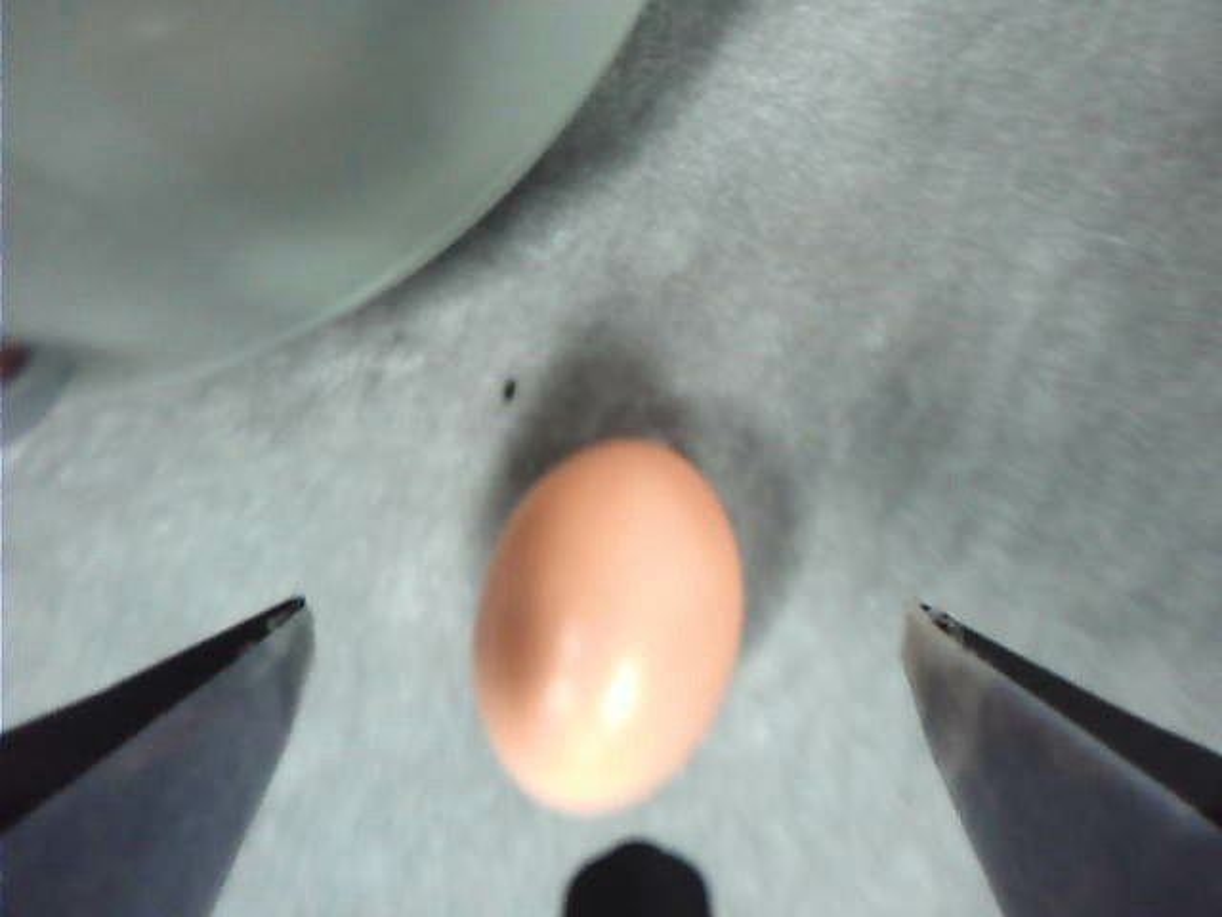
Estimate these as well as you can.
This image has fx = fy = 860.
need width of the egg 0.042 meters, roughly.
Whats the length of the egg around 0.060 meters
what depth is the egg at I'd estimate 0.128 meters.
